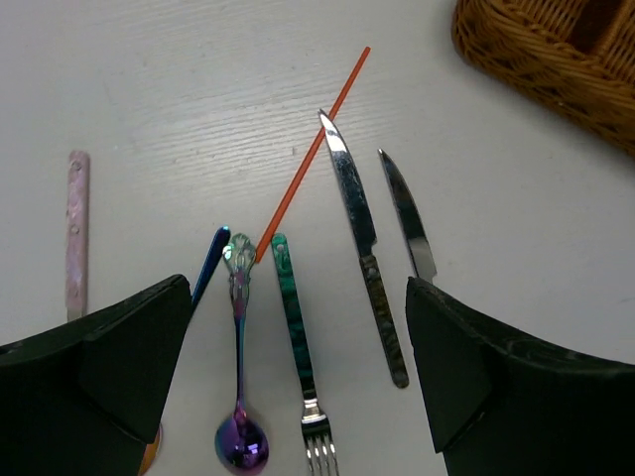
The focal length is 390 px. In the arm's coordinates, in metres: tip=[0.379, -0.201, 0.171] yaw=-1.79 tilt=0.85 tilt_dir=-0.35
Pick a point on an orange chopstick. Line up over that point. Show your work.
Orange chopstick: pixel (285, 202)
Spot straight below the gripper: (275, 253)
Offset right in the image ≈ 0.008 m
Offset up in the image ≈ 0.040 m
Image right, in the arm's axes = (cos(yaw), sin(yaw)) = (cos(-1.79), sin(-1.79)) = (-0.217, -0.976)
Image up, in the arm's axes = (-sin(yaw), cos(yaw)) = (0.976, -0.217)
Move = offset right × image right + offset up × image up = 0.008 × (-0.217, -0.976) + 0.040 × (0.976, -0.217) = (0.037, -0.016) m
New position = tip + move = (0.379, -0.201) + (0.037, -0.016) = (0.416, -0.217) m
Length of the move = √(0.037² + (-0.016)²) = 0.040 m
Lined up to begin with (within 0.02 m)? 0.040 ≥ 0.02, so no
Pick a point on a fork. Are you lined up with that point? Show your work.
Fork: pixel (316, 426)
Spot straight below the gripper: (275, 253)
Offset right in the image ≈ 0.033 m
Offset up in the image ≈ -0.145 m
Image right, in the arm's axes = (cos(yaw), sin(yaw)) = (cos(-1.79), sin(-1.79)) = (-0.217, -0.976)
Image up, in the arm's axes = (-sin(yaw), cos(yaw)) = (0.976, -0.217)
Move = offset right × image right + offset up × image up = 0.033 × (-0.217, -0.976) + (-0.145) × (0.976, -0.217) = (-0.149, -0.001) m
New position = tip + move = (0.379, -0.201) + (-0.149, -0.001) = (0.230, -0.202) m
Length of the move = √((-0.149)² + (-0.001)²) = 0.149 m
Lined up (within 0.02 m)? 0.149 ≥ 0.02, so no
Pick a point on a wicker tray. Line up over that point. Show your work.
Wicker tray: pixel (514, 39)
Spot straight below the gripper: (275, 253)
Offset right in the image ≈ 0.158 m
Offset up in the image ≈ 0.148 m
Image right, in the arm's axes = (cos(yaw), sin(yaw)) = (cos(-1.79), sin(-1.79)) = (-0.217, -0.976)
Image up, in the arm's axes = (-sin(yaw), cos(yaw)) = (0.976, -0.217)
Move = offset right × image right + offset up × image up = 0.158 × (-0.217, -0.976) + 0.148 × (0.976, -0.217) = (0.110, -0.186) m
New position = tip + move = (0.379, -0.201) + (0.110, -0.186) = (0.489, -0.387) m
Length of the move = √(0.110² + (-0.186)²) = 0.216 m
Lined up to begin with (within 0.02 m)? 0.216 ≥ 0.02, so no
